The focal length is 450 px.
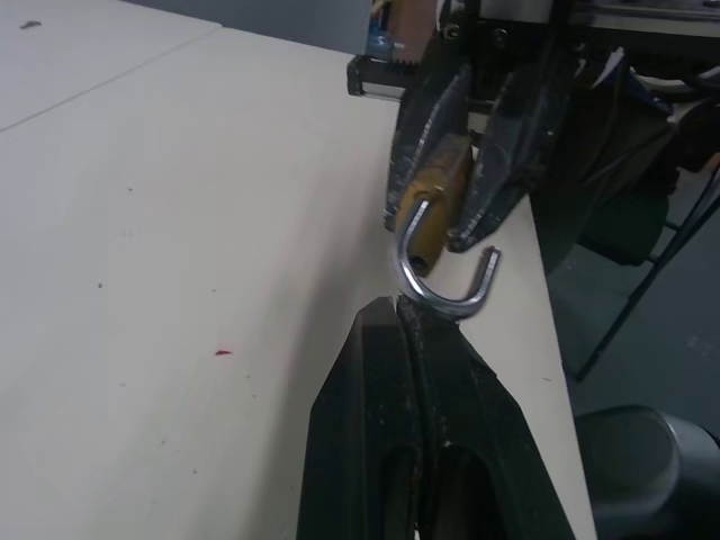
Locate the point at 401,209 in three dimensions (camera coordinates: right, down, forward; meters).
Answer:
(0.009, -0.013, 0.096)

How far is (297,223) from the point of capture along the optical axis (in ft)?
0.831

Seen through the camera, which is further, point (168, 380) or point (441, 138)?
point (168, 380)

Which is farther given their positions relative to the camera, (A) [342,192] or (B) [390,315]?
(A) [342,192]

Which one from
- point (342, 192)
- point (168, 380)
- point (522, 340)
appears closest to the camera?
point (168, 380)

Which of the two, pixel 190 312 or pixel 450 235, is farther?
pixel 190 312

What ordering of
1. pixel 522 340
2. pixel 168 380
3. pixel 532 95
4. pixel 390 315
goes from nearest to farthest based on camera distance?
pixel 390 315 → pixel 532 95 → pixel 168 380 → pixel 522 340

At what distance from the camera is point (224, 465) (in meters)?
0.148

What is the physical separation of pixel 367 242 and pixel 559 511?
0.202 m

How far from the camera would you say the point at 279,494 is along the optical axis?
14.4cm

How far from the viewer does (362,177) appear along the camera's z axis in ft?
0.997

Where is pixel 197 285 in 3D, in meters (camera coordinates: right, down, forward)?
(-0.075, 0.006, 0.204)

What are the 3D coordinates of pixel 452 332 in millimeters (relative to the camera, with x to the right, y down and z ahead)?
(16, 11, 77)

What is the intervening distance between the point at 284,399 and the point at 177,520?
5.2 centimetres

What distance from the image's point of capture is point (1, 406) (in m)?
0.150

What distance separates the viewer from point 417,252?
9.3cm

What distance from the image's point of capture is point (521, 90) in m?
0.106

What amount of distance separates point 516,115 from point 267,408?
12.9 centimetres

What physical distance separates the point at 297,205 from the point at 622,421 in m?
0.288

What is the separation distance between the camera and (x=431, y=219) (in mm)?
94

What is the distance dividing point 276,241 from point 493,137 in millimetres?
158

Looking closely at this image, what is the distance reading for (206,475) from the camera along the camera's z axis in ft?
0.474

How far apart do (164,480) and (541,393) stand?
0.155 metres
